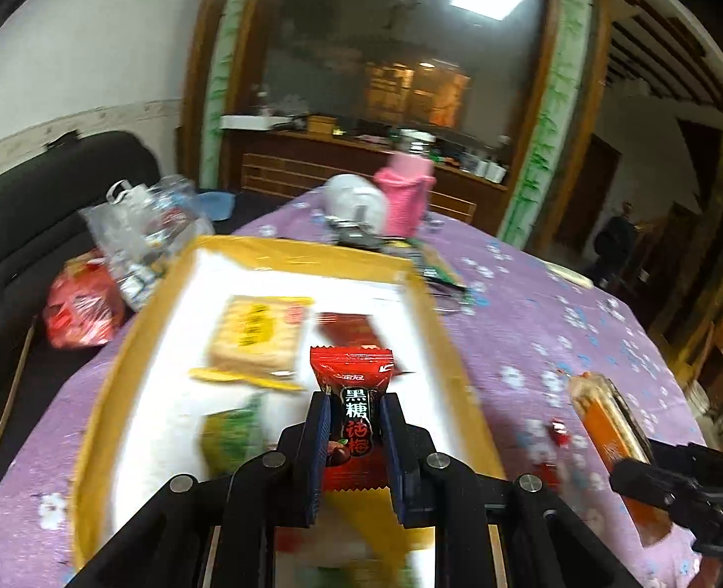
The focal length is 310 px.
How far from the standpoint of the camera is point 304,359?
23.1cm

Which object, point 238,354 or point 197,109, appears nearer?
point 238,354

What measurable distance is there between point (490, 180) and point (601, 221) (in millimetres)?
4110

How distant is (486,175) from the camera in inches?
42.79

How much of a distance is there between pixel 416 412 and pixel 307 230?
0.30 metres

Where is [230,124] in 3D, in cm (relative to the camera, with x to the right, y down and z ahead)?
(-53.4, -72.3, 105.3)

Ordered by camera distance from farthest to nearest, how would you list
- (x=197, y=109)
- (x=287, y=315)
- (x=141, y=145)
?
(x=197, y=109) > (x=141, y=145) > (x=287, y=315)

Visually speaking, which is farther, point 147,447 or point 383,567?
point 147,447

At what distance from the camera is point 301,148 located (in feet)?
3.69

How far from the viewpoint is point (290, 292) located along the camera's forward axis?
11.82 inches

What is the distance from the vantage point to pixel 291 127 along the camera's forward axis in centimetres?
118.1

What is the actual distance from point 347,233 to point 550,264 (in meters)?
0.52

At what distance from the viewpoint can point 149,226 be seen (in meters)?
0.78

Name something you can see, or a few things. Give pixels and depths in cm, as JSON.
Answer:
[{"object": "red candy", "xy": [353, 401], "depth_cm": 11.5}, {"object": "yellow box", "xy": [132, 364], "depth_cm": 15.7}]

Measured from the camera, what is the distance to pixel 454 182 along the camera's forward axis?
111.3 cm

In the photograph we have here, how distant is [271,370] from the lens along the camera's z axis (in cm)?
20.1

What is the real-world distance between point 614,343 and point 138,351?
67.4 cm

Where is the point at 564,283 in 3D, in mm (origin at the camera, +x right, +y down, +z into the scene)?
(442, -33, 561)
